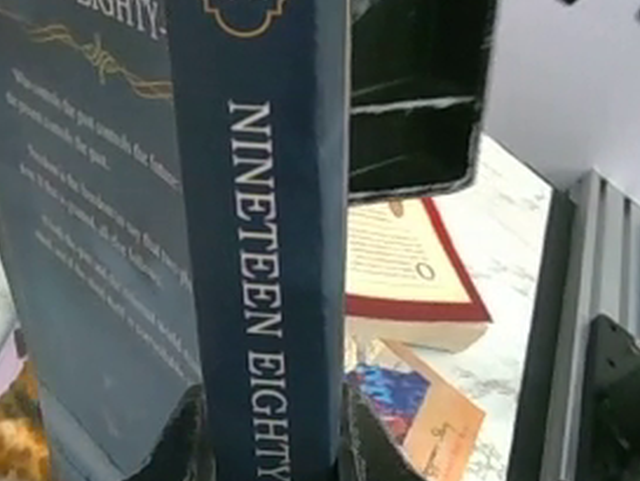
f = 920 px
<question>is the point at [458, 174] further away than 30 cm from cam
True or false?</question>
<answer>False.</answer>
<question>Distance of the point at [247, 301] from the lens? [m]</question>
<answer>Maybe 0.098 m.</answer>
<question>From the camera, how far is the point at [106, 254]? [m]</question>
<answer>0.158 m from the camera.</answer>
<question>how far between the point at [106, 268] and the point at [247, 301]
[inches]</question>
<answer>Roughly 2.7 in in a straight line.</answer>
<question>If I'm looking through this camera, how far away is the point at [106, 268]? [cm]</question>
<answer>That's 16.0 cm.</answer>
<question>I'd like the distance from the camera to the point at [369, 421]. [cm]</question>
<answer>About 12.2 cm.</answer>
